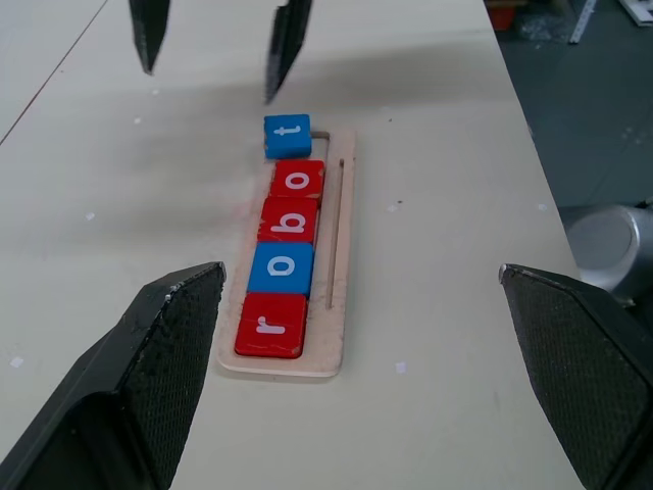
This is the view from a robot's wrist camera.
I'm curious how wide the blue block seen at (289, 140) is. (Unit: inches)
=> 1.1
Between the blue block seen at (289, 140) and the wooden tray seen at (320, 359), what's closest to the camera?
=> wooden tray
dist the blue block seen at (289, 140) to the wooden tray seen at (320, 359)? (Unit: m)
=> 0.137
